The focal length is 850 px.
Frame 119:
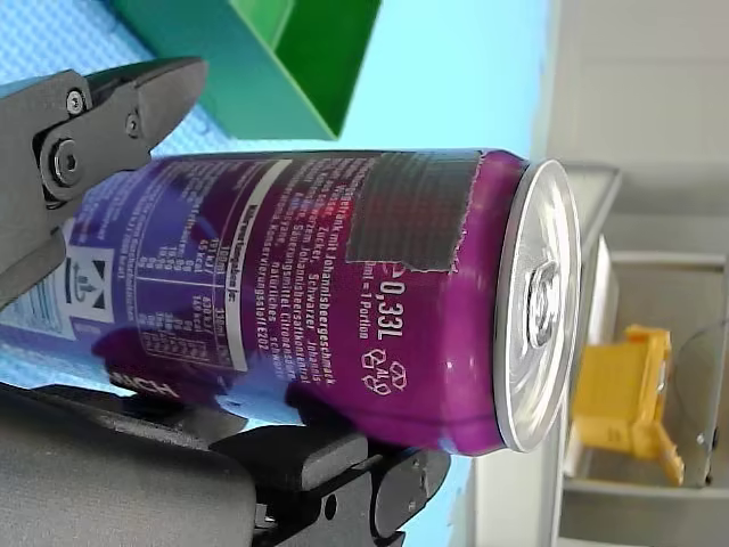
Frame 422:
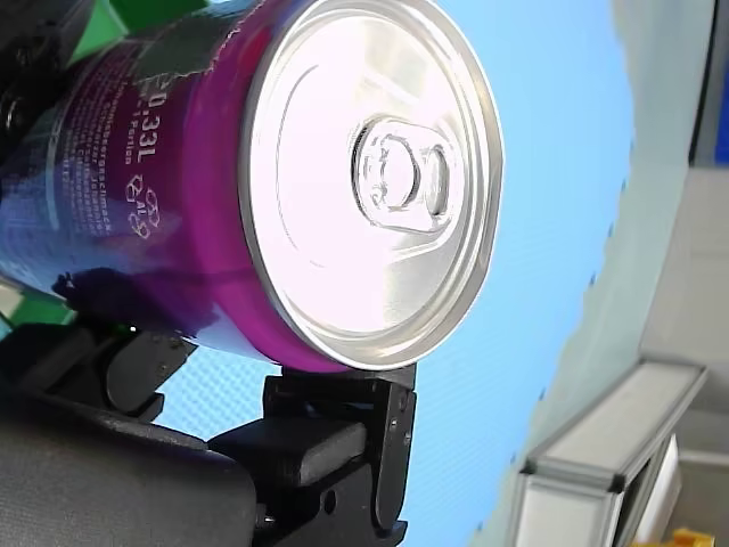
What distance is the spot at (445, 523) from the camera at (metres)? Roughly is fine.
0.4 m.
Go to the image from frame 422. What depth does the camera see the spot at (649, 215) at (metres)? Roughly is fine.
1.3 m.
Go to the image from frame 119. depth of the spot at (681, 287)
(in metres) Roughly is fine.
1.3 m.
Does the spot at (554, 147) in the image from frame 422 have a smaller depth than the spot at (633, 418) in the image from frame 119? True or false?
True.
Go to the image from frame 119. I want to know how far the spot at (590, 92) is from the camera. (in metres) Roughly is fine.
1.3 m.
